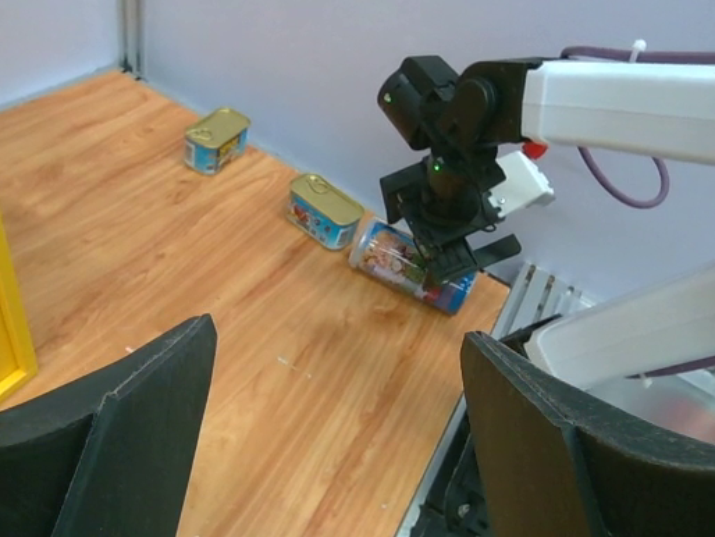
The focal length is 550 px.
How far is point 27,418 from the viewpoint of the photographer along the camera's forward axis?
0.077 m

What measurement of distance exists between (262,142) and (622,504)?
87.9 cm

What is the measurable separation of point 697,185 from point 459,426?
0.395m

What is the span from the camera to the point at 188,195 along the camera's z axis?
2.301 ft

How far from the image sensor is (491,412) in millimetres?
120

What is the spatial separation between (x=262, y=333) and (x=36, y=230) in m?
0.281

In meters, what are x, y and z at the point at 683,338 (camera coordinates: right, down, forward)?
(0.211, 0.046, 0.356)

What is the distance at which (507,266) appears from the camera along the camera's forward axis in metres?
0.809

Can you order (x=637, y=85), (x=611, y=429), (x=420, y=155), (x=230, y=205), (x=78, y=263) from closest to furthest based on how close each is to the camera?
(x=611, y=429), (x=637, y=85), (x=78, y=263), (x=230, y=205), (x=420, y=155)

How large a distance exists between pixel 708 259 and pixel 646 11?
30.7cm

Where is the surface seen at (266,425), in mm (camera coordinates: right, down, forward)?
(-86, 148, 510)

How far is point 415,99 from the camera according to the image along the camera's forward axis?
0.484m

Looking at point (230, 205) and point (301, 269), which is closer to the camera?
point (301, 269)

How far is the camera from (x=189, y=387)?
4.90 inches

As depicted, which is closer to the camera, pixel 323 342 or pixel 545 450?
pixel 545 450

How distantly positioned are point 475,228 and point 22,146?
575mm

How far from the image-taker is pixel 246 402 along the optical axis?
520mm

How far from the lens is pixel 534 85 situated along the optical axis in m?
0.379

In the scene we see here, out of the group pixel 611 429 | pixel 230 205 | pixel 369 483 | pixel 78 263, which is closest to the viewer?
pixel 611 429

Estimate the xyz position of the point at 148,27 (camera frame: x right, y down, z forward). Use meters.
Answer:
(-0.342, -0.394, 0.870)

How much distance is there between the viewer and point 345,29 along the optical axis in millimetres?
723

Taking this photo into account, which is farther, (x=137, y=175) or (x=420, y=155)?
(x=420, y=155)

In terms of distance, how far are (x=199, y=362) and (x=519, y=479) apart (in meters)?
0.078
